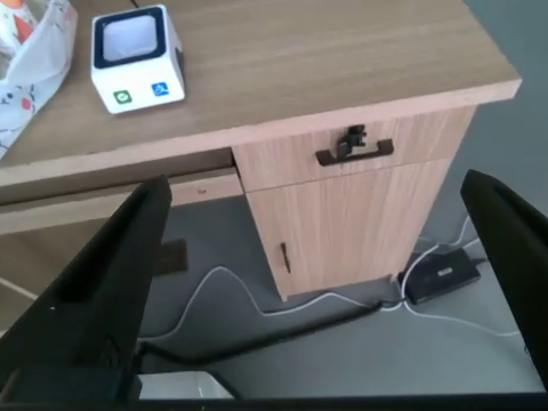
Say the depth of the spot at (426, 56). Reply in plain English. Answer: That's 0.467 metres.
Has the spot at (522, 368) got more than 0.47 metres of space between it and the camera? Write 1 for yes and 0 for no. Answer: 1
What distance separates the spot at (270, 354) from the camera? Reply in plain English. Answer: Depth: 0.989 metres.
